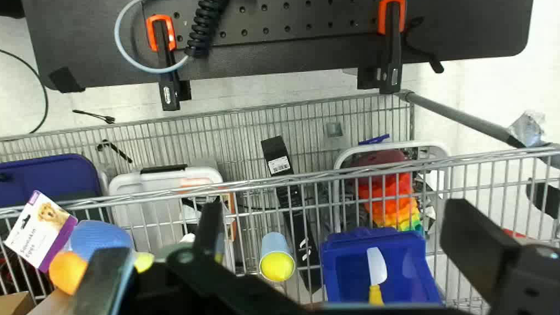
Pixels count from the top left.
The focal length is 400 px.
The surface at (155, 141) lies at a distance from the surface at (136, 229) of about 31 cm.
The range from the camera to the surface at (73, 76) is 49 cm.
The camera sees the surface at (219, 18) at a depth of 47 cm.
The surface at (155, 141) sits deeper in the scene than the surface at (136, 229), by 21 cm.
Relative to the camera, the surface at (535, 71) sits at a depth of 129 cm.
The surface at (377, 270) lies at roughly 62 cm from the camera.
The z-distance from the camera to the surface at (295, 242) is 114 cm.
